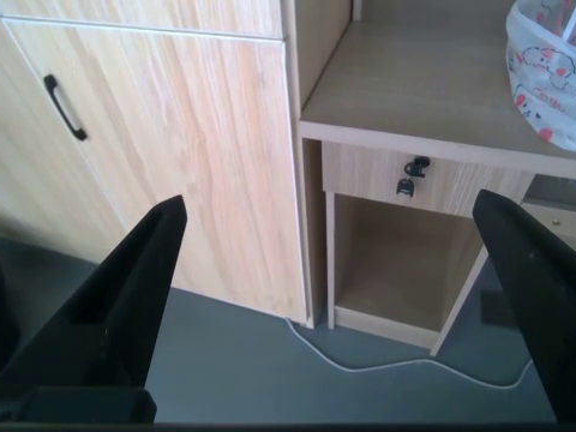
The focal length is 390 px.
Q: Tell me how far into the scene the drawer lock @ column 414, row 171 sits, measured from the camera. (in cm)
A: 52
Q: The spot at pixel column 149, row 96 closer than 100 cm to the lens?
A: Yes
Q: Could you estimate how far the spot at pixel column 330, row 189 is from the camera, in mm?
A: 617
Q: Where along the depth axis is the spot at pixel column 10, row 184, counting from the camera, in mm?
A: 898
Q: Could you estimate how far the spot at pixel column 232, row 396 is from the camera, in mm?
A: 932
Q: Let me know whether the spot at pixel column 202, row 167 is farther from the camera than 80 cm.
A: No
